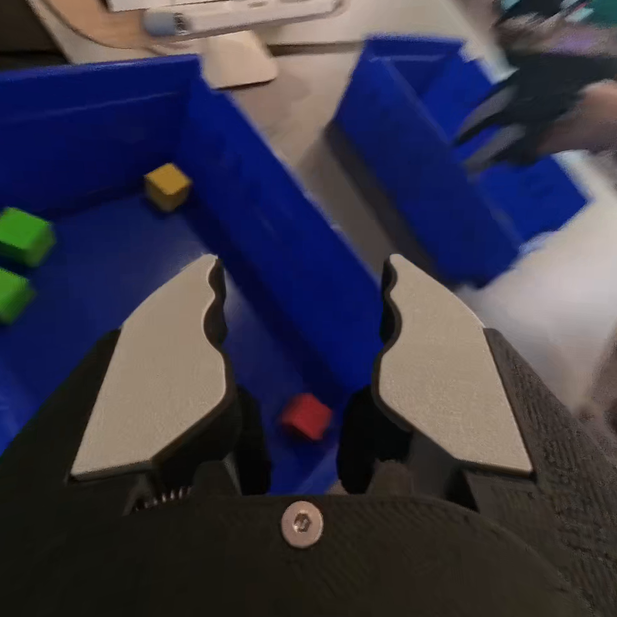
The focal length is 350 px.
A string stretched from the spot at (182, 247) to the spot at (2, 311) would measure 4.9 inches.
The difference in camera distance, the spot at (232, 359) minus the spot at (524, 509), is 8.7 inches.
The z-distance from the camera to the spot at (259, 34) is 17.1 inches.
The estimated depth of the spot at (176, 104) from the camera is 10.1 inches.
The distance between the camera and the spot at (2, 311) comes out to 8.2 inches.
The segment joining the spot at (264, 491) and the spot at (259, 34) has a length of 20.5 inches.
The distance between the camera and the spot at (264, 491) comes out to 10.0 inches.
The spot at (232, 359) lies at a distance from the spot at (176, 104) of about 8.0 inches.
